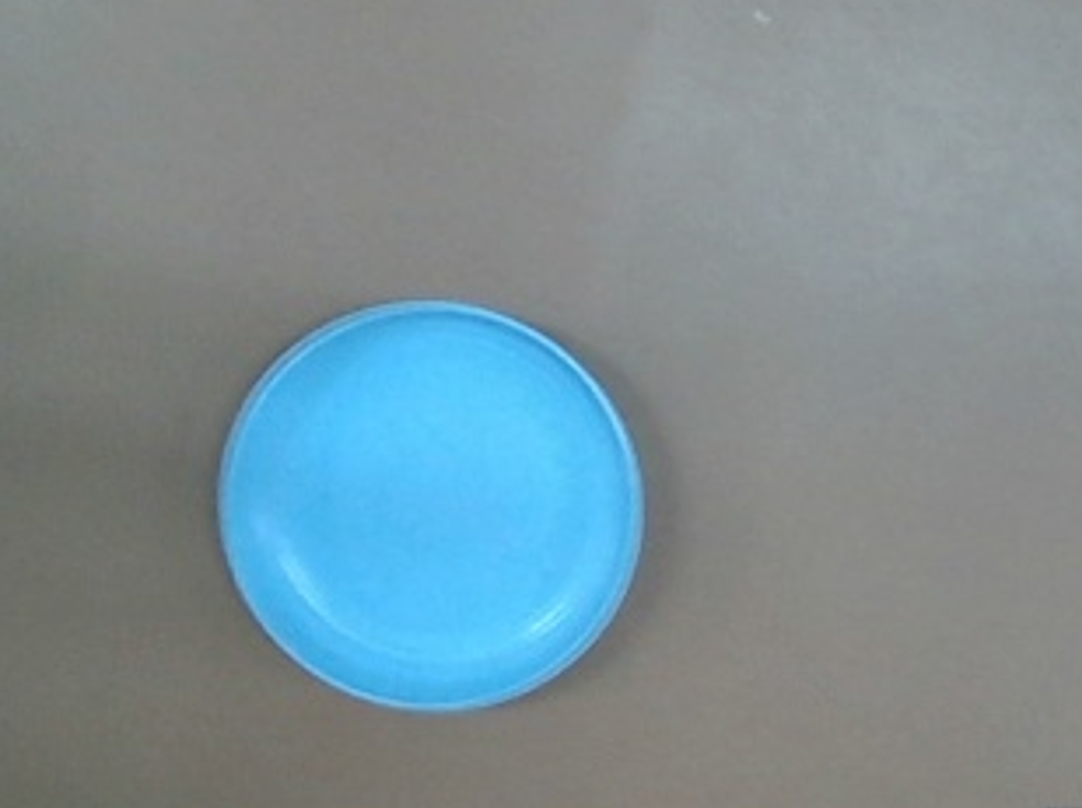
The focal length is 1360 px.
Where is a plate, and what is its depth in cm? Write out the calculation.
Location: (432, 508)
Edges: (222, 505), (642, 505)
Size in pixels = 642 − 222 = 420 px
Physical size ≈ 20.0 cm
Depth = focal length × physical size ÷ size in pixels = 1360 × 20.0 ÷ 420 = 64.8 cm
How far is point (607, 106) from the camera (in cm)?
65.1
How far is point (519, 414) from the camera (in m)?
0.657
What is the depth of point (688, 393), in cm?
66.6
